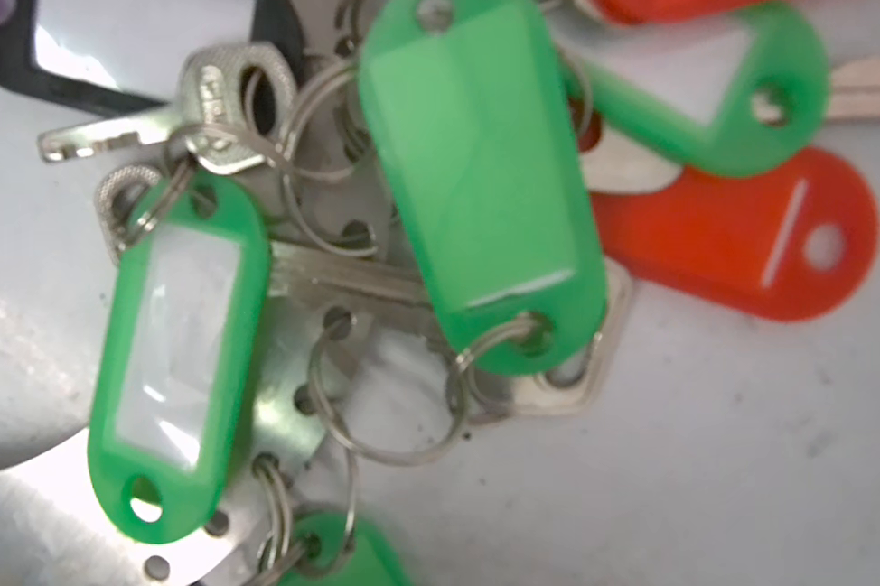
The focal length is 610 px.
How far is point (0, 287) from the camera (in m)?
0.095
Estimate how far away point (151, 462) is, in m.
0.084
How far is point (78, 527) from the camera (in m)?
0.094
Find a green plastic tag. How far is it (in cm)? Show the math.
Location: (461, 80)
Edge pixels: (397, 203), (575, 140)
Apparent size = √((575 − 397)² + (203 − 140)²) = 189 px
Actual size ≈ 2.2 cm
Distance = focal length × actual size / apparent size = 610 × 2.2 / 189 = 7.1 cm
